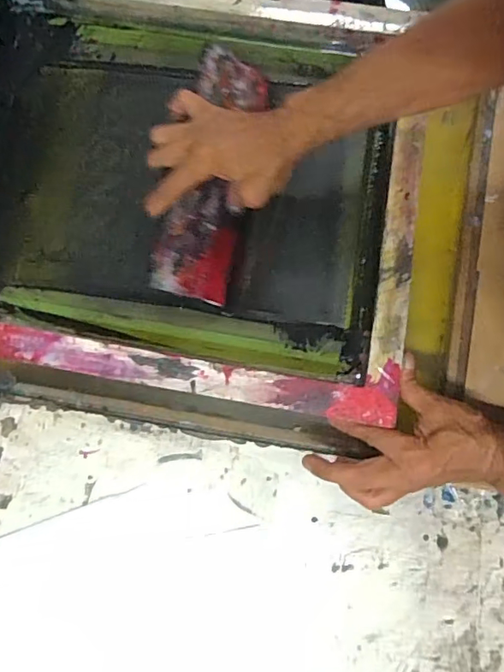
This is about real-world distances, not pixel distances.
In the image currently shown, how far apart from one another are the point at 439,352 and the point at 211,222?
275 mm

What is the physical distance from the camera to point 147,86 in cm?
49.9

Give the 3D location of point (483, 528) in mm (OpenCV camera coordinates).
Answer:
(216, 171, 479)

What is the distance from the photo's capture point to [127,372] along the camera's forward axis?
46.2 cm

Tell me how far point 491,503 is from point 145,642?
1.115 ft

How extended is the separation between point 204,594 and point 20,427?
0.764 feet

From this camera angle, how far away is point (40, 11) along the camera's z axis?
20.24 inches

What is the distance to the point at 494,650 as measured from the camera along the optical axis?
0.475 meters

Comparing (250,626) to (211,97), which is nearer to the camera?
(211,97)

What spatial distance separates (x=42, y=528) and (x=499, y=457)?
414mm

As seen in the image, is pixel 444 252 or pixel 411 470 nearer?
pixel 411 470

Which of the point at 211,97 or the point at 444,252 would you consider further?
the point at 444,252

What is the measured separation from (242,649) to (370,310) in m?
0.324

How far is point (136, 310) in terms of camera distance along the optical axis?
0.502 metres

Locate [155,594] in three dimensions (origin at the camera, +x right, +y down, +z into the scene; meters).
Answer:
(-0.084, 0.228, 0.511)

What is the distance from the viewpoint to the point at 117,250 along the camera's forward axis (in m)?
0.502

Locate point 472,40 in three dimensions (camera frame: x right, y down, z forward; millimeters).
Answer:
(170, -227, 334)

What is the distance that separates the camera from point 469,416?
1.419 ft

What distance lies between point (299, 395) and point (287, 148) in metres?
0.215

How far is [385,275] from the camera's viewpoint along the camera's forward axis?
1.454 ft

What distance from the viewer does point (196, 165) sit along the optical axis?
40.8cm
